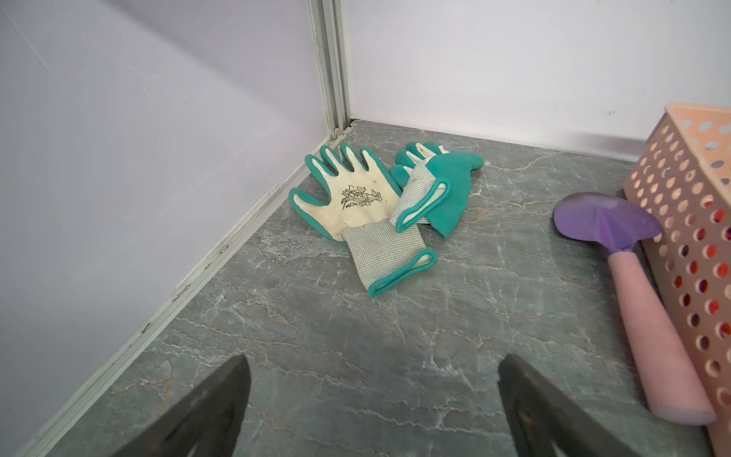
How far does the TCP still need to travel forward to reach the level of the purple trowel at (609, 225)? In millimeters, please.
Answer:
The purple trowel at (609, 225) is 135mm ahead.
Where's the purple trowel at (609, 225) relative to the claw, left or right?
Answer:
I'm going with right.
